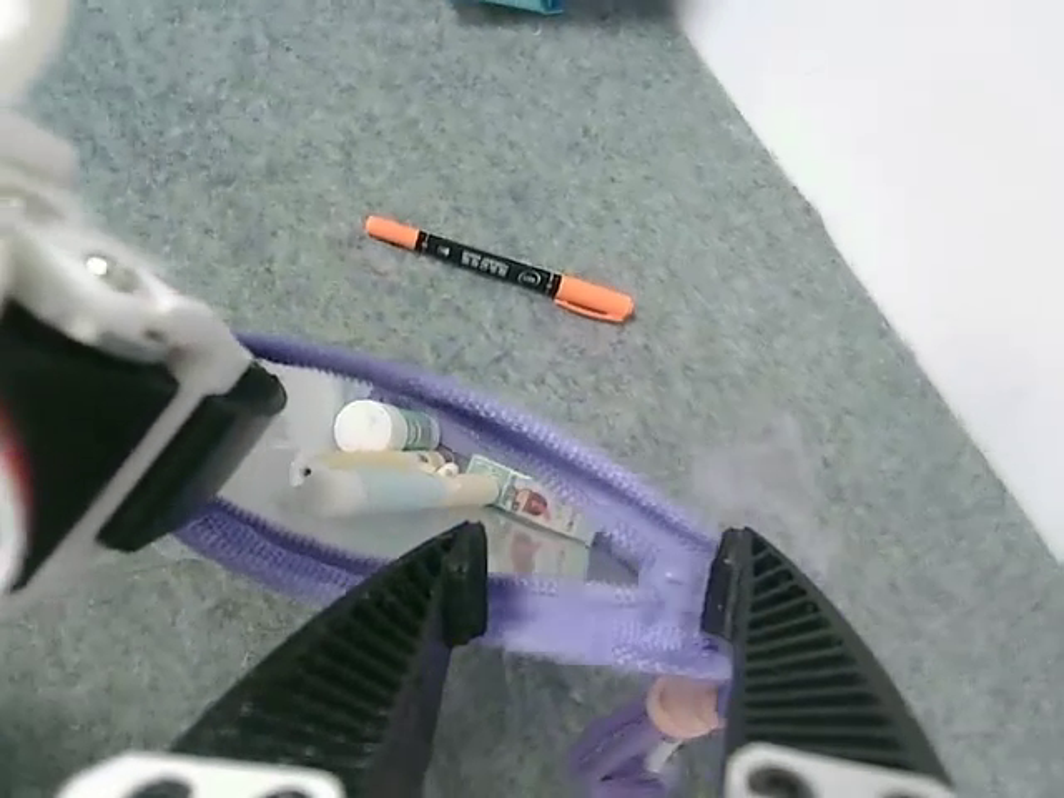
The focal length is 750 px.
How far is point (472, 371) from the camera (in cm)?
35.8
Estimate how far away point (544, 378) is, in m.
0.370
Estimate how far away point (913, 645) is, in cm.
36.6
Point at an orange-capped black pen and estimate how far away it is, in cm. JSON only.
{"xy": [497, 265], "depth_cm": 37.9}
